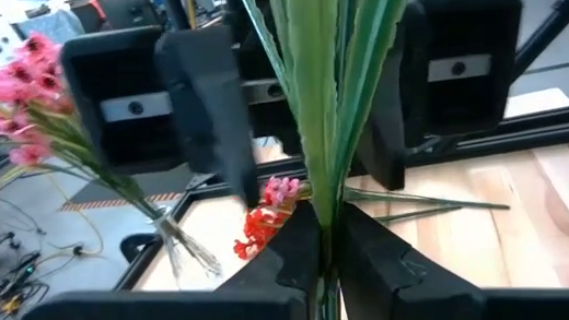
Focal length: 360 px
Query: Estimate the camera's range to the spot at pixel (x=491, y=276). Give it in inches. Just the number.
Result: 14.9
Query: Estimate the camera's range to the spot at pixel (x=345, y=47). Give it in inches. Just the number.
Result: 3.5
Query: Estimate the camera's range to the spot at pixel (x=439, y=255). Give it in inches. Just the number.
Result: 16.8
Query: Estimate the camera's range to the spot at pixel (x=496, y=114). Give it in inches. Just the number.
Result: 6.1
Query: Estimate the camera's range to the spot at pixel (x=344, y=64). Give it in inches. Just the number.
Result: 3.5
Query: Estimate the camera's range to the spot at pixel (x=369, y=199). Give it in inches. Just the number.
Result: 22.1
